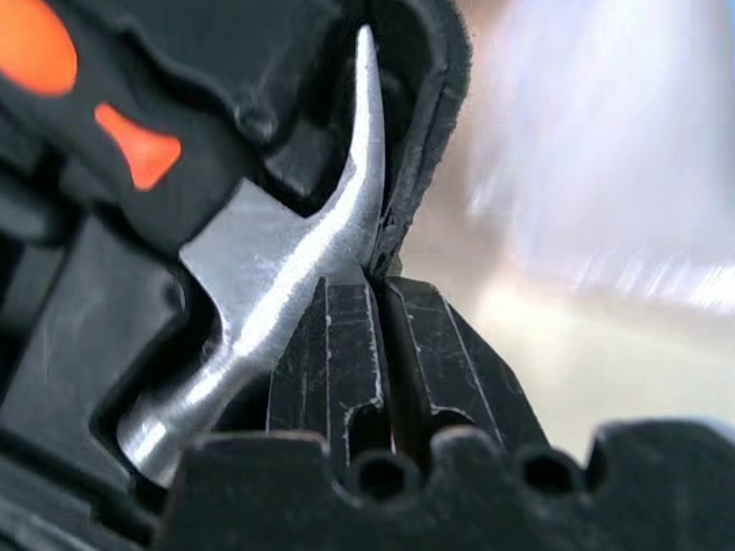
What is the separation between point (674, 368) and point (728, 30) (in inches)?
5.68

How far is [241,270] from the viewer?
4.56 inches

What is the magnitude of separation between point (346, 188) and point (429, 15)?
39mm

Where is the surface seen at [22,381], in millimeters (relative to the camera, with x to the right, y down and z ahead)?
(-79, 24, 118)

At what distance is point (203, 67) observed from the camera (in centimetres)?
11.7

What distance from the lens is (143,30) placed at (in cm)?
11.9

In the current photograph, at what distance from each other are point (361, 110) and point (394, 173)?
16 millimetres

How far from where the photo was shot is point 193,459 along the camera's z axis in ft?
0.190

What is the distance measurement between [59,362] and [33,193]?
0.044 metres

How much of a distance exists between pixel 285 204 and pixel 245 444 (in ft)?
0.243

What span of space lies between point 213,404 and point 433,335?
2.33 inches

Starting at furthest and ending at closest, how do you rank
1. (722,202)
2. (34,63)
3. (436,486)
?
(722,202), (34,63), (436,486)

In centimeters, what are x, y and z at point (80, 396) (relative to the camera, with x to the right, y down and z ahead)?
(-6.4, 2.7, 11.6)

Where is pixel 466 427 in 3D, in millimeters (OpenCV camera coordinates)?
(12, 19, 68)

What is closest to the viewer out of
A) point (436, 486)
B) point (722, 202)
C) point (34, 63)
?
point (436, 486)

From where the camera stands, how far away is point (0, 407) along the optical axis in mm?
119

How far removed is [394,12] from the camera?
4.53 inches

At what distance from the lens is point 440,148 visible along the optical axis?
11.5 centimetres

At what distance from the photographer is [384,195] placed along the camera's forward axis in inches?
4.74

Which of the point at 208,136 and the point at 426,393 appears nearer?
the point at 426,393

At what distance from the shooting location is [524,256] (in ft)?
0.531

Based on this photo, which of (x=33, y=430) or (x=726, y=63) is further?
(x=726, y=63)

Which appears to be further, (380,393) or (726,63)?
(726,63)
